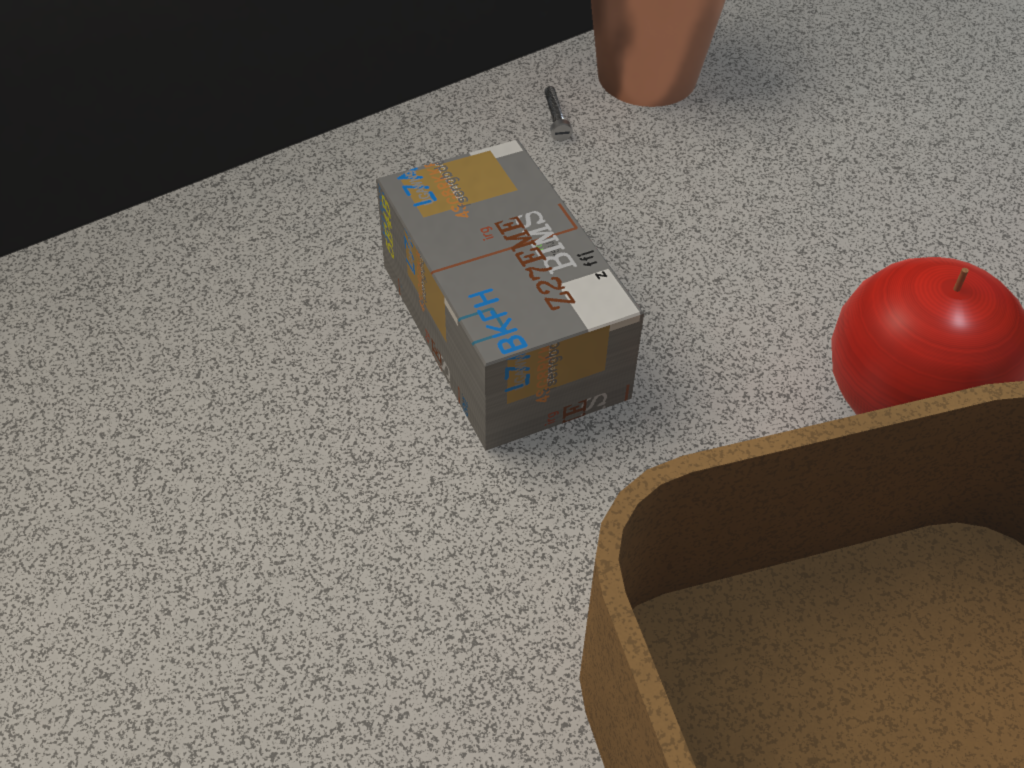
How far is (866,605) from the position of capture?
0.43m

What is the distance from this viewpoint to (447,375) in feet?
1.62

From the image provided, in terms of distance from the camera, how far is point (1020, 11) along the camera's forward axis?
0.69 meters

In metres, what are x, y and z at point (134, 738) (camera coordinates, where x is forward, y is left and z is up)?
(0.395, 0.128, -0.120)

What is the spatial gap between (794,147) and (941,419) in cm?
25.1

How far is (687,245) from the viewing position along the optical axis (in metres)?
0.56

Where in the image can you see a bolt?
[559, 123]

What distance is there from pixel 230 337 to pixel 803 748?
0.955ft

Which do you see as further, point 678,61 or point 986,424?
point 678,61

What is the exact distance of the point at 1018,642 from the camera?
1.376ft

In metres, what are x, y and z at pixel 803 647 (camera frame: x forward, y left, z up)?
(0.417, -0.105, -0.095)

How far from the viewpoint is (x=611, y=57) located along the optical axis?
60.7 cm

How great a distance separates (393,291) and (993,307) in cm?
25.4

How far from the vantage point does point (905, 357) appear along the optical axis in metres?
0.43

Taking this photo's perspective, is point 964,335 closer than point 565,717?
No

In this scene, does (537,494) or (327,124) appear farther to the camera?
(327,124)

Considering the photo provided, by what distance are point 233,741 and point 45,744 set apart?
63 mm

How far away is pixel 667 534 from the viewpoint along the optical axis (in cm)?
39.5
